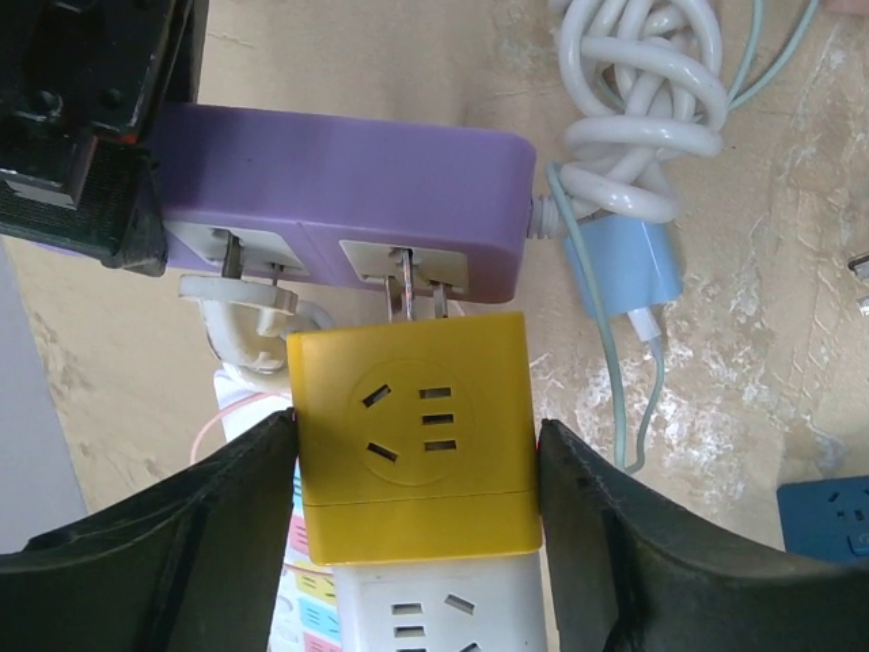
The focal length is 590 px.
distance from fingertips to the white cube adapter - 45 millimetres
gripper advance to level with the purple socket strip - 39 millimetres
the white plug seen at (254, 313) offset from fingertips along pointing direction - 30 millimetres
the white plug seen at (254, 313) L/R of the gripper - Left
distance, fingertips to the yellow cube plug seen at (418, 436) - 18 millimetres
